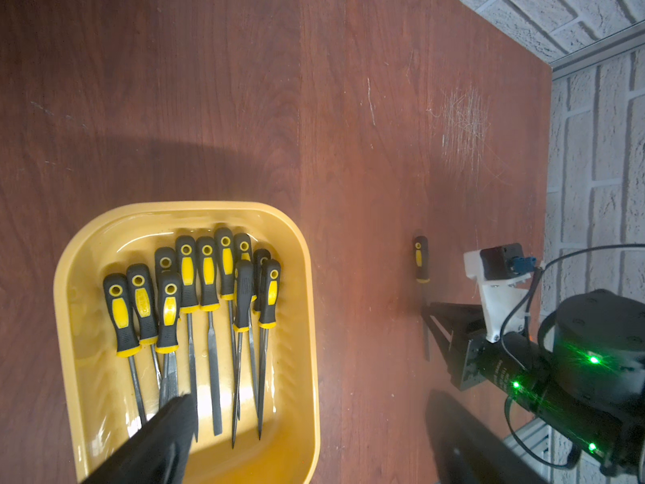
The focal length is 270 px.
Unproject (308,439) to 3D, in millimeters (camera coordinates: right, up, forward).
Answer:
(-13, -169, 243)

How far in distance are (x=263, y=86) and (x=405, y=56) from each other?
0.716ft

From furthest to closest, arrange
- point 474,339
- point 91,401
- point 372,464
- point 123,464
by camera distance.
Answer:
point 372,464, point 474,339, point 91,401, point 123,464

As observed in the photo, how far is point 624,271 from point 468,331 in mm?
478

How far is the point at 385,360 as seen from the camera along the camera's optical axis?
0.369 metres

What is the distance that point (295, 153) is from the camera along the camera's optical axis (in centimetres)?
29.4

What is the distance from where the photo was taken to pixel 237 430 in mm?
264

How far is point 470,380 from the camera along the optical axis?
323 mm

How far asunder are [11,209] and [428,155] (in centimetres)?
44.4

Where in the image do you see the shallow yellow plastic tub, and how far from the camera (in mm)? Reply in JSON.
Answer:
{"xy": [59, 302], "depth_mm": 148}

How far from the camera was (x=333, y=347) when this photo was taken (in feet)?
1.071

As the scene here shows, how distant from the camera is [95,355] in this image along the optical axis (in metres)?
0.186

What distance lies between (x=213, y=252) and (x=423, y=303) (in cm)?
30.8

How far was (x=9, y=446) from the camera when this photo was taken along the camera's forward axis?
18.4cm

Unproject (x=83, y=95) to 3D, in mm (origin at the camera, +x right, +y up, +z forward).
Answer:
(-184, 105, 203)

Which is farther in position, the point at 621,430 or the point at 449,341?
the point at 449,341

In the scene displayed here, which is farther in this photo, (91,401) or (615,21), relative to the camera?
(615,21)

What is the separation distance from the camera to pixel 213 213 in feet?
0.685
